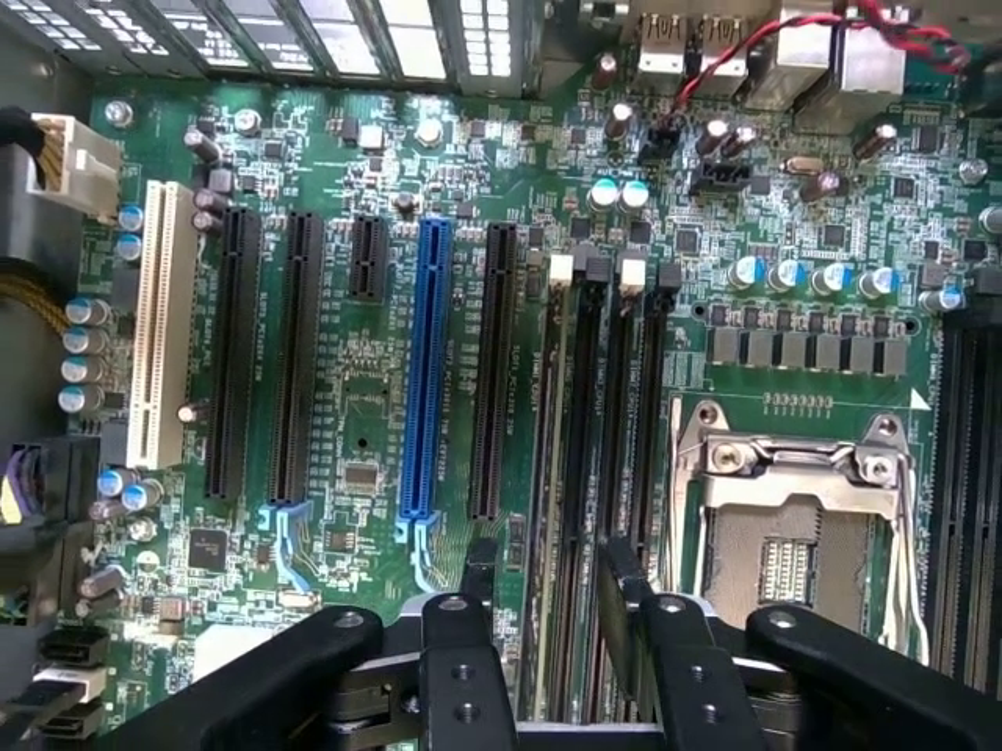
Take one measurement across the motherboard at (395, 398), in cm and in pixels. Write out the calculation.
Physical size: about 26.8 cm
Opposite edges: (66, 404), (936, 389)
Size in the image = sqrt((936 - 66)^2 + (404 - 389)^2) = 870 px
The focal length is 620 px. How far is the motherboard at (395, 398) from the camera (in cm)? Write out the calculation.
Distance from the camera = focal length * physical size / size in the image = 620 * 26.8 / 870 = 19.1 cm
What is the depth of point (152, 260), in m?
0.179
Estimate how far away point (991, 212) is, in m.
0.188
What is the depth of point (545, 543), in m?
0.190
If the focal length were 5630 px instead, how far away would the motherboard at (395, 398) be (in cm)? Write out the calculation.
Distance from the camera = focal length * physical size / size in the image = 5630 * 26.8 / 870 = 173.4 cm
